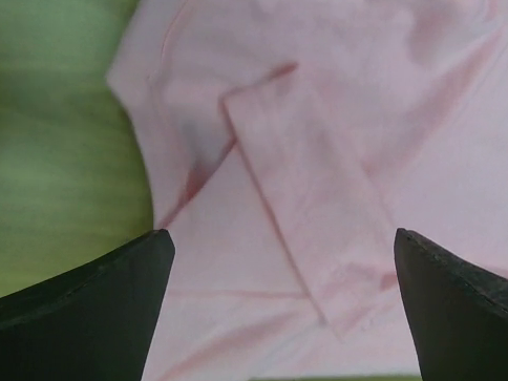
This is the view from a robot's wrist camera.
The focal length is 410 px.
end effector to the cloth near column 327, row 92 axial:
97mm
the cloth sideways correction:
right by 22mm
